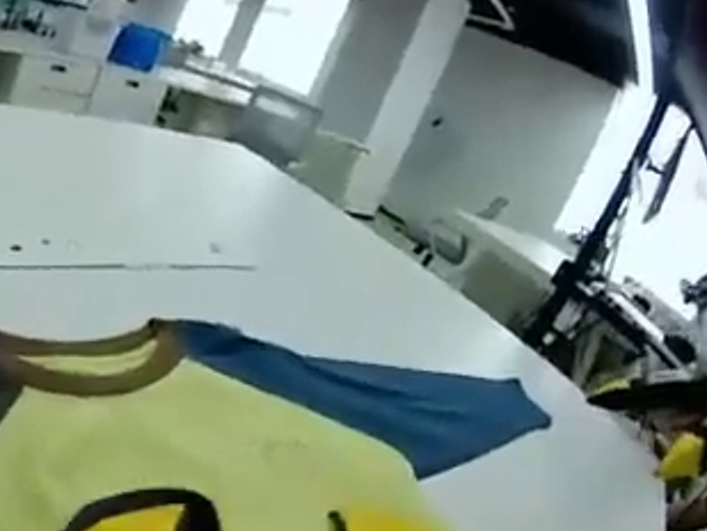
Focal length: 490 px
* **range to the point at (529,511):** 36.3 centimetres.
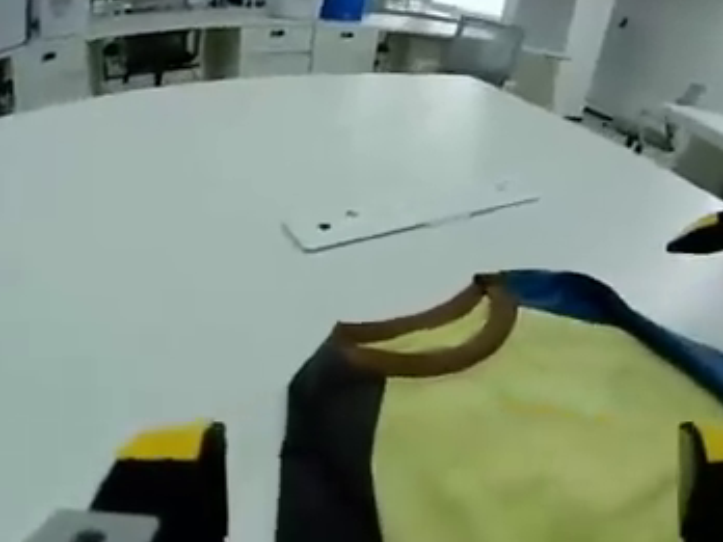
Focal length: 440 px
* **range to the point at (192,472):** 8.5 centimetres.
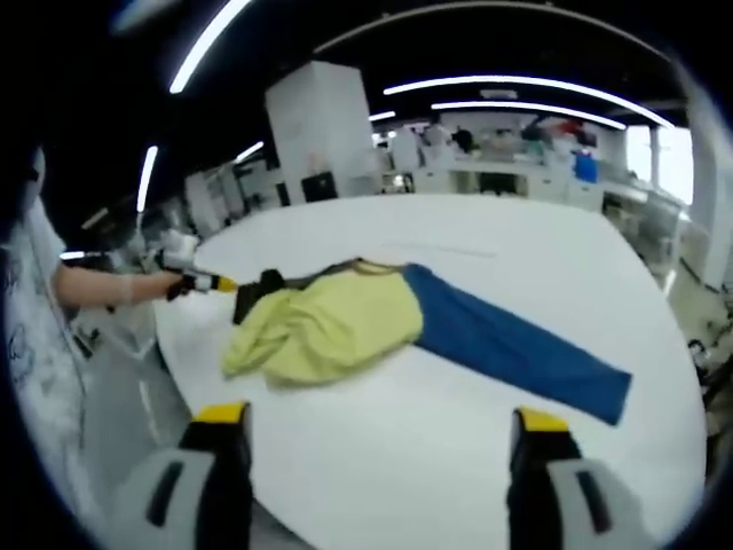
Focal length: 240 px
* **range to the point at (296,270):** 60.6 centimetres.
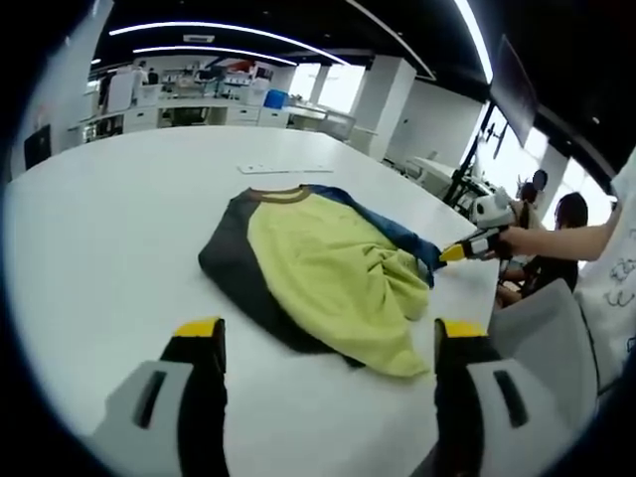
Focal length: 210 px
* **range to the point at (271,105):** 227.5 centimetres.
